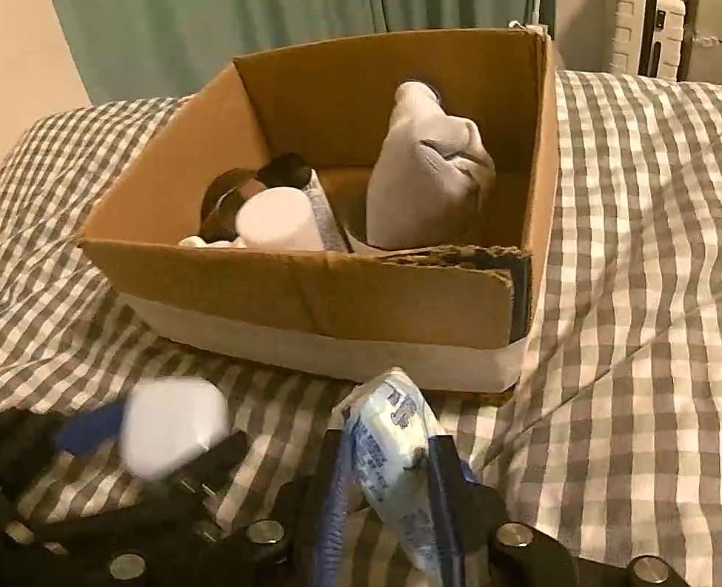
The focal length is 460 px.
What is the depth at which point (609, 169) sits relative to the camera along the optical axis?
278mm

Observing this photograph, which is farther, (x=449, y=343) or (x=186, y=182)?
(x=186, y=182)

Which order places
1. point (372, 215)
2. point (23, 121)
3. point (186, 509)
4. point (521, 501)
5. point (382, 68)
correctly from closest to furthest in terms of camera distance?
point (186, 509), point (521, 501), point (372, 215), point (382, 68), point (23, 121)

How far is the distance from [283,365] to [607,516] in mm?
163

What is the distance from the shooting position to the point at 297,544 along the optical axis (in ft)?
0.23

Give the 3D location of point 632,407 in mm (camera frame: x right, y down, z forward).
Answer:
(111, 45, 159)

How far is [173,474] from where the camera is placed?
150 mm

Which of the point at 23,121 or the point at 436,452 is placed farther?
the point at 23,121

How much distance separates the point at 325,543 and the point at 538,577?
37 mm

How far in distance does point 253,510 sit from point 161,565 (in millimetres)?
148

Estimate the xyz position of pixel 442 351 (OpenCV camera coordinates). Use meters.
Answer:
(0.031, 0.022, 0.171)

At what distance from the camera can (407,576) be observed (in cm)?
15.6

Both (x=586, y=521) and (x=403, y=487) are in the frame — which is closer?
(x=403, y=487)

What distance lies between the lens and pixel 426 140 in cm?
20.1

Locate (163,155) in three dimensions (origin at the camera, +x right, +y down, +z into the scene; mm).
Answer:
(-120, -85, 250)

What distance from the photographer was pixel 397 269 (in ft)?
0.46

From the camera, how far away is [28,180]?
398 millimetres

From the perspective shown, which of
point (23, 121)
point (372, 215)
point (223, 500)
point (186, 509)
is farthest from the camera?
point (23, 121)

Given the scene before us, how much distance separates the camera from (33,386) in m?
0.24

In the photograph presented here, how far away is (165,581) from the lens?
60 millimetres

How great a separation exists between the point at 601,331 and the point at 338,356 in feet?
0.42

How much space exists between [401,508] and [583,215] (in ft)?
0.76

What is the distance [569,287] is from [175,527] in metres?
0.23
